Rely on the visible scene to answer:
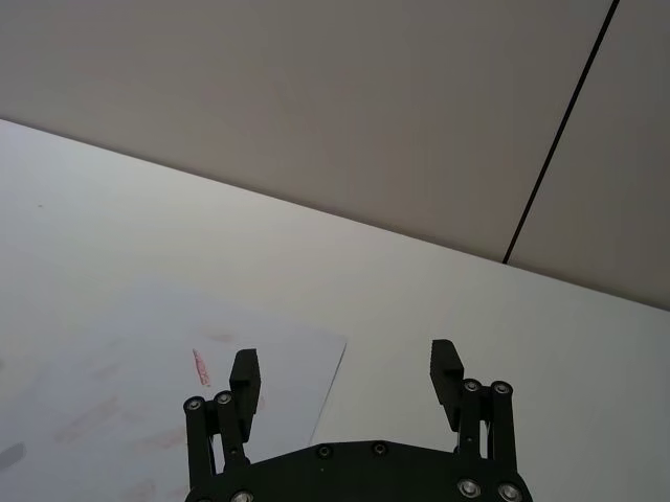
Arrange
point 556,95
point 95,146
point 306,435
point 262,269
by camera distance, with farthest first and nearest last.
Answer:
1. point 95,146
2. point 262,269
3. point 556,95
4. point 306,435

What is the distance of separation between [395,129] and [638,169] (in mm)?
212

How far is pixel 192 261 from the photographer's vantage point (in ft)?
1.375

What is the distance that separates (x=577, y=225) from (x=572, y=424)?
0.183m

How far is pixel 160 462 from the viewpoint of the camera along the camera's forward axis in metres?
0.271

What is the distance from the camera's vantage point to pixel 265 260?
427 mm

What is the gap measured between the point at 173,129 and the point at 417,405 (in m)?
0.443

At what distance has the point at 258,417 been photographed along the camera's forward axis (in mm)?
301

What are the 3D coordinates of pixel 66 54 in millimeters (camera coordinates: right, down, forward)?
(-346, -256, 531)

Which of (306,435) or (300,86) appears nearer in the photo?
(306,435)

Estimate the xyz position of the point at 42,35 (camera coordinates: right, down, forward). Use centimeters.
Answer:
(-37.5, -28.0, 52.8)

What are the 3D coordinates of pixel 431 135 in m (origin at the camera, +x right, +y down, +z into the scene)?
(0.096, -0.113, 0.398)

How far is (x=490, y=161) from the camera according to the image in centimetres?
38.9

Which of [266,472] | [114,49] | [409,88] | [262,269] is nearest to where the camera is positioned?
[266,472]

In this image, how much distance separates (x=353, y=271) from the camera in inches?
16.63

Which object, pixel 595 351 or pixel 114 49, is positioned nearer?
pixel 595 351

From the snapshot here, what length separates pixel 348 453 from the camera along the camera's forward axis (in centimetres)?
11.7

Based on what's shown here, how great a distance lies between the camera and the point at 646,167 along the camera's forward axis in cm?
33.9

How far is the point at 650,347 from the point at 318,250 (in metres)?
0.323

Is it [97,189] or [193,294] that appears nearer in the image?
[193,294]

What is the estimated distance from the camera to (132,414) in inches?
11.58

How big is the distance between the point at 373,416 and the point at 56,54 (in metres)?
0.598

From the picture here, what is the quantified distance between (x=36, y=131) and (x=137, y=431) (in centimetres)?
55.5
